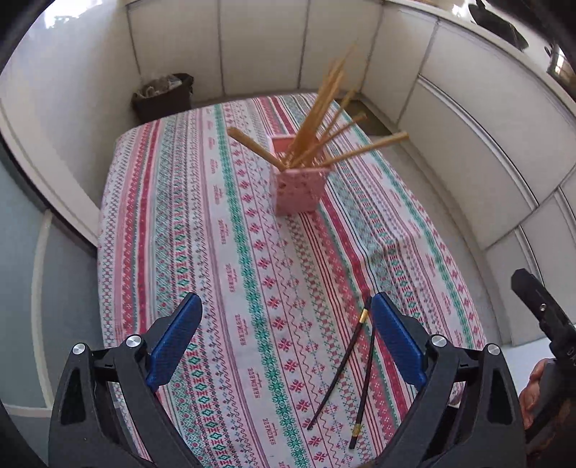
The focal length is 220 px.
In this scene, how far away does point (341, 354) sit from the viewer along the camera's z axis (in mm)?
245

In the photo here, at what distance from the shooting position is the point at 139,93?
63.9cm

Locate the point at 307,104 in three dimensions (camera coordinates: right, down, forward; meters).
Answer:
(0.051, -0.340, 0.507)

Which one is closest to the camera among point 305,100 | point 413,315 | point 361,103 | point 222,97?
point 413,315

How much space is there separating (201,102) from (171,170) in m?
0.824

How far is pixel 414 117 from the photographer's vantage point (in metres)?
0.794

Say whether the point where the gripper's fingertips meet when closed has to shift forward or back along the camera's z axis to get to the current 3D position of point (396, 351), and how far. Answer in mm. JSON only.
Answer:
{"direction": "back", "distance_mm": 50}

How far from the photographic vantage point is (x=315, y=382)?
0.226 m

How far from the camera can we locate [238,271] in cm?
29.2

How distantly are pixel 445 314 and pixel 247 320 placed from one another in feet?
0.989

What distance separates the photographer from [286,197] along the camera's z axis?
30.5 cm

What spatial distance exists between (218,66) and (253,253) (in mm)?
987

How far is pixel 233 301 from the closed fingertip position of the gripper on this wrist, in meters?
0.165

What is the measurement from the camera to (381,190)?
38.3 cm

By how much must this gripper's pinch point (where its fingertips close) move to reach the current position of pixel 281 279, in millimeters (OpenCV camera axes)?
(-8, 24, 161)

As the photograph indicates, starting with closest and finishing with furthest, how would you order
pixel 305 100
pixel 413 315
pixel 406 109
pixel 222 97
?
pixel 413 315 < pixel 305 100 < pixel 406 109 < pixel 222 97

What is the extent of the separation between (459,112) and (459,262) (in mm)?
585

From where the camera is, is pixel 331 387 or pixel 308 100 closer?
pixel 331 387

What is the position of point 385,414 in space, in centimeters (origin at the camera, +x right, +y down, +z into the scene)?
(12.8, 23.7, 19.9)

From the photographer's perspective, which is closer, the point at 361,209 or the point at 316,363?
the point at 316,363

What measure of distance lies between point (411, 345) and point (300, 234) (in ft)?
0.865

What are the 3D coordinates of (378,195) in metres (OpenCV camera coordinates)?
(0.166, -0.073, 0.378)

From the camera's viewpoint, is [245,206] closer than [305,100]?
Yes

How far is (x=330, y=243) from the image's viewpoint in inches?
12.75

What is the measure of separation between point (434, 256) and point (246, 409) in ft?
1.200

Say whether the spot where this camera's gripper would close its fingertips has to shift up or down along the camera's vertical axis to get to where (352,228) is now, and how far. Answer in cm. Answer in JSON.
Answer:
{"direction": "up", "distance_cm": 4.5}

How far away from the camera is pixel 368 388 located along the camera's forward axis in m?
0.221
